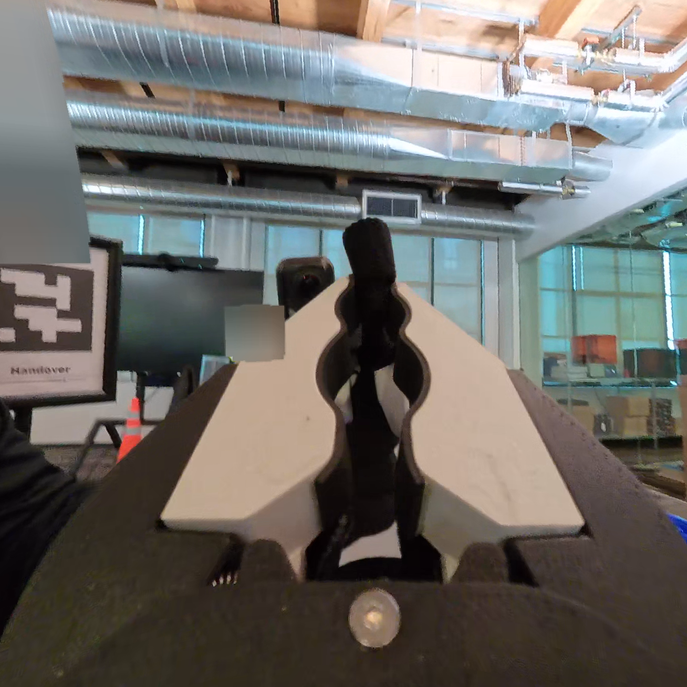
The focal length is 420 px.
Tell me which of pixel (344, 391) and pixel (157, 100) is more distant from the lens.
pixel (157, 100)

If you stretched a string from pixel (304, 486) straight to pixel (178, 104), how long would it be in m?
3.95 metres

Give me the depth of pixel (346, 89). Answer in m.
2.81 metres

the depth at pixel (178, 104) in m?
3.31 metres

